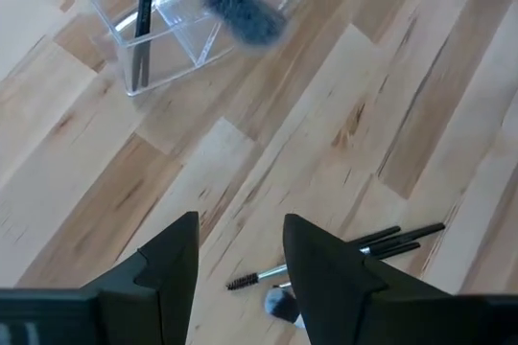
1. Is the sign of range_to(the silver ferrule located at x=272, y=272) minus range_to(the brush located at x=256, y=23) positive or negative?
positive
2. In a camera coordinate system whose z axis points into the scene, would the brush located at x=256, y=23 sit at a lower z than the silver ferrule located at x=272, y=272?
yes
